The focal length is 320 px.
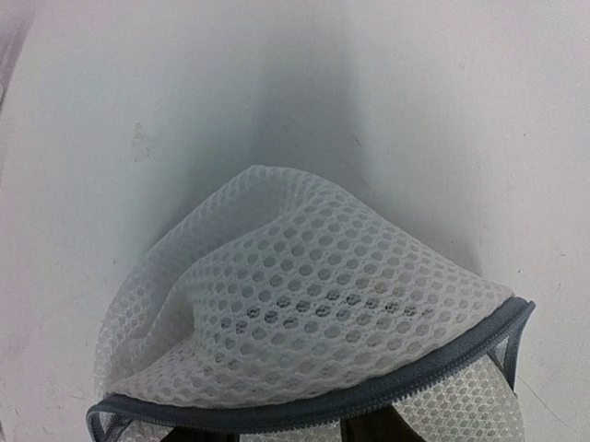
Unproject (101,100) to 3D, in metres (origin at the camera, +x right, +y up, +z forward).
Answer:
(-0.101, 0.066, 0.143)

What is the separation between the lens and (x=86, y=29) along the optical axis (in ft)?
0.496

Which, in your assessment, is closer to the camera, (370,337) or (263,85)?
(370,337)

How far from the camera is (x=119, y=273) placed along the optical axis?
132mm

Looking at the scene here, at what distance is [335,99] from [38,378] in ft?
0.730

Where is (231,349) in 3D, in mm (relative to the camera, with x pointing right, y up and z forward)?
(-13, -29, 67)

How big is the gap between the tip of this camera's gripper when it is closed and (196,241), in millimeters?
60

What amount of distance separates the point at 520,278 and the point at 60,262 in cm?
22.9

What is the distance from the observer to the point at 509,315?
6.6cm

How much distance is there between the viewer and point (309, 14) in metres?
0.141

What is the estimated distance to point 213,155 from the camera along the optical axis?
0.135 m

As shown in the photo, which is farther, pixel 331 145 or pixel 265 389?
pixel 331 145

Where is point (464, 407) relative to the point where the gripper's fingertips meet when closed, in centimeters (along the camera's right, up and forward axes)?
(7.3, -2.7, 0.9)

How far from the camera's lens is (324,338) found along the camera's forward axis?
6.8 cm

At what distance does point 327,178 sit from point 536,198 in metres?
0.107

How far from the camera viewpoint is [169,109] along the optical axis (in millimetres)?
139

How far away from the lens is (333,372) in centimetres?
6.3

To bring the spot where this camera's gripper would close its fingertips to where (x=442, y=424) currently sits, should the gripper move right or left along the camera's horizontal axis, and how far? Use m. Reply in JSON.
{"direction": "right", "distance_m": 0.064}

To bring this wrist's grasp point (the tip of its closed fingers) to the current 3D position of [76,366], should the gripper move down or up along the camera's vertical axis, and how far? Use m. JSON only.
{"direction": "down", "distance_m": 0.025}

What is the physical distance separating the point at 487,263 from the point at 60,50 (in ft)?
0.909

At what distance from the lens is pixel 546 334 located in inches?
4.59

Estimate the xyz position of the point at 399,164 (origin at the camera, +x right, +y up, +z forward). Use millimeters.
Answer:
(48, 25, 130)

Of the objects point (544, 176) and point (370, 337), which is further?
point (544, 176)

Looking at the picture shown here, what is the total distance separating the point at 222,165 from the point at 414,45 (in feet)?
0.373

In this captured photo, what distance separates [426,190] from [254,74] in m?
0.095
